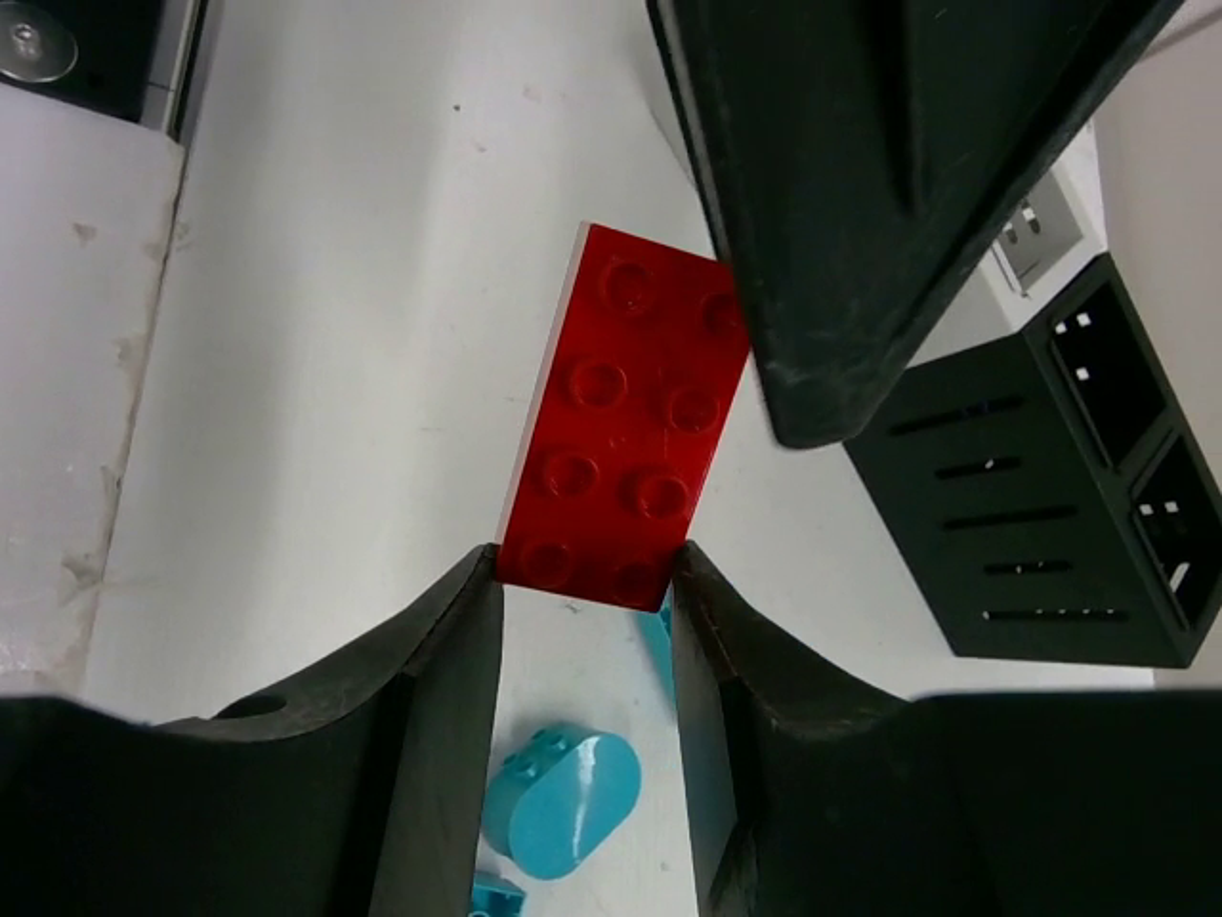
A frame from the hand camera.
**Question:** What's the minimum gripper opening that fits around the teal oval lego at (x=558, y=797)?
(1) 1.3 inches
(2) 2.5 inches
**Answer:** 2

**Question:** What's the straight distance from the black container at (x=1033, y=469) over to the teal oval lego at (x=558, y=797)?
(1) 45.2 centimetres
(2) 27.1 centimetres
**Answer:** 2

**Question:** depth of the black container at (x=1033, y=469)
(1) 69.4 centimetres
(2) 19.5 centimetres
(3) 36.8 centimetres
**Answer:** 3

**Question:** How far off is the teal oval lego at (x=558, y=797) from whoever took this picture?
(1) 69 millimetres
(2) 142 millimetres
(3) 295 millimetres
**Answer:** 3

